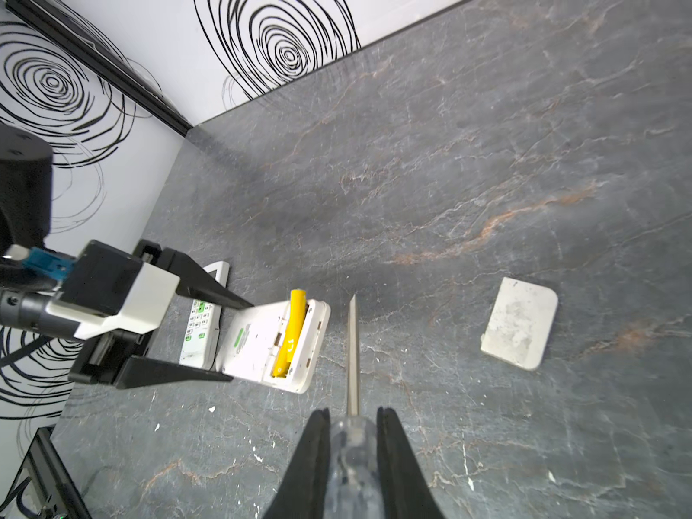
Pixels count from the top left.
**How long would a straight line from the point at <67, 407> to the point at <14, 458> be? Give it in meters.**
Around 0.150 meters.

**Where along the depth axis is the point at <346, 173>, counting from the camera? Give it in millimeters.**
Looks like 371 millimeters.

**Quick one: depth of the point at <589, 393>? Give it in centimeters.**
About 17.5 centimeters.

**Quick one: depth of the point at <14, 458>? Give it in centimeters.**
Looks like 60.0 centimeters.

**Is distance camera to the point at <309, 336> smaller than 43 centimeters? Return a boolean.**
true

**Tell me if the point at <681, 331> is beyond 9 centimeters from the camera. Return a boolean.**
true

